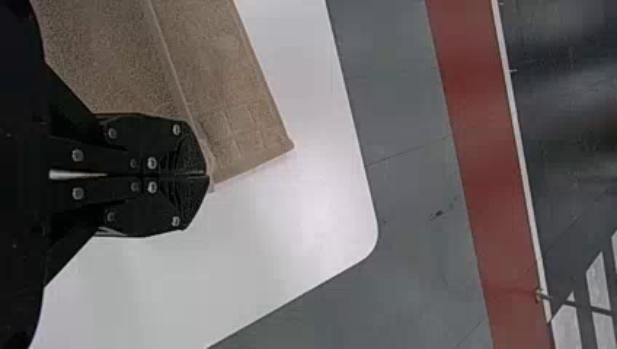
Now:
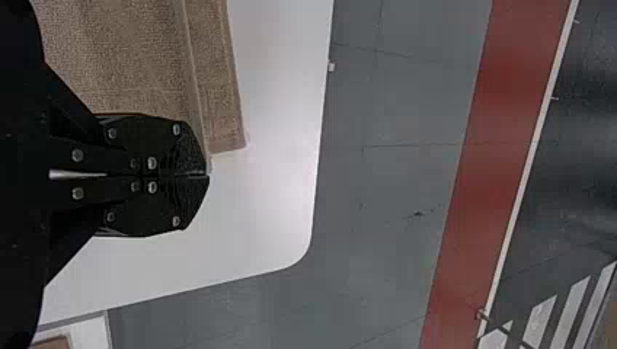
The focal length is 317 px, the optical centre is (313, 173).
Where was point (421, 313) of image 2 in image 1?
[482, 313]
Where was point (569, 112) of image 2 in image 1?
[531, 78]
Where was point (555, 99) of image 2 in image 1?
[513, 71]
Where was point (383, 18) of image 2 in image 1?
[341, 49]
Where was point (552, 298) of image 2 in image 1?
[599, 256]
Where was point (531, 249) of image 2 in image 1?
[556, 213]
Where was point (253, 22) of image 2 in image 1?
[274, 42]
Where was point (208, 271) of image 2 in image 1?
[301, 276]
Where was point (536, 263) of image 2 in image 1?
[567, 226]
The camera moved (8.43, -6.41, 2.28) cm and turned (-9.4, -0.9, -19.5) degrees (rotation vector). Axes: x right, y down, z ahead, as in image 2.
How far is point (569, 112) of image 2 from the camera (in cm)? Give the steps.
In image 1: (531, 78)
Lens distortion: small
Corrected for the turn = (531, 78) rotated by (9.4, 0.9, 19.5) degrees = (578, 104)
Shift in x = 578 - 569 = 9 px, too small to triangulate
Depth ~ 256.7 cm
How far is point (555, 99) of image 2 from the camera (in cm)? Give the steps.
In image 1: (513, 71)
Lens distortion: small
Corrected for the turn = (513, 71) rotated by (9.4, 0.9, 19.5) degrees = (563, 90)
Shift in y = 90 - 99 = -9 px, too small to triangulate
Depth ~ 237.6 cm
